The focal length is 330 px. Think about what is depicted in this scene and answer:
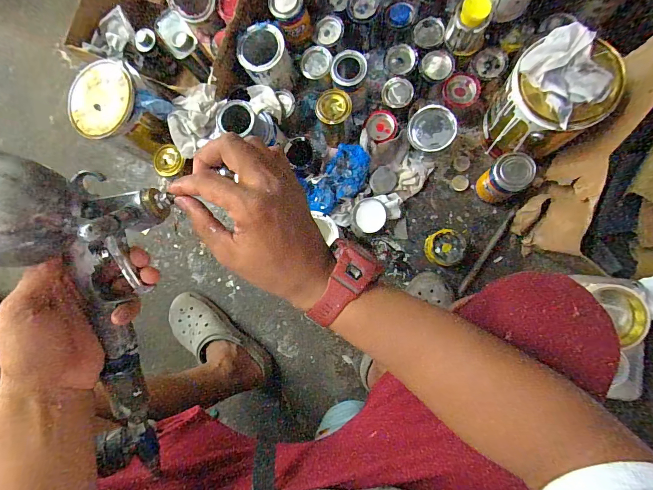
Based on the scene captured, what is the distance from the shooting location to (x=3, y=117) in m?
1.02

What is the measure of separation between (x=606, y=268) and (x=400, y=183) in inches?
15.93

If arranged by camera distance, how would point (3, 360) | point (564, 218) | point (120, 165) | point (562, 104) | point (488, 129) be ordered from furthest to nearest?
1. point (120, 165)
2. point (488, 129)
3. point (564, 218)
4. point (562, 104)
5. point (3, 360)

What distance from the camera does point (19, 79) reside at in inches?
39.64

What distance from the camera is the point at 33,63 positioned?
3.269 feet

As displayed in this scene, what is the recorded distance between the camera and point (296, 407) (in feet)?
2.55

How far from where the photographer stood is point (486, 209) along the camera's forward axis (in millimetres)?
740

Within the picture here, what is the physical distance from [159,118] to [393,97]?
0.49m

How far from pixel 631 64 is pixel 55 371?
3.076ft

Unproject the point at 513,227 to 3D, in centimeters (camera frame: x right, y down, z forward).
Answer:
(39.5, -3.6, 70.5)

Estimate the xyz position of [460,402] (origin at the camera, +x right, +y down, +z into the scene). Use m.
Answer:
(0.105, 0.123, 0.261)

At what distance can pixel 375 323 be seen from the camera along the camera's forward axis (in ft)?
0.91

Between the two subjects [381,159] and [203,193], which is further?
[381,159]

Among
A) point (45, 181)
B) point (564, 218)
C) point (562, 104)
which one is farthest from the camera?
point (564, 218)

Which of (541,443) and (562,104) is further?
(562,104)

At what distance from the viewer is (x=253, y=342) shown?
2.580ft

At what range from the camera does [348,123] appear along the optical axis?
2.648ft

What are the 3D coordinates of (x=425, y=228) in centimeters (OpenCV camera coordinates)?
(22.7, -3.7, 76.5)

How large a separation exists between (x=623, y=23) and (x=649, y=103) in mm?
211

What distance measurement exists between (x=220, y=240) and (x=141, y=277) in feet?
0.29

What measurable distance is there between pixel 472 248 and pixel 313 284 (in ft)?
1.88

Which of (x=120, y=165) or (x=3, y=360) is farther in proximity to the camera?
(x=120, y=165)

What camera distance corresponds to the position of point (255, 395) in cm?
78.6
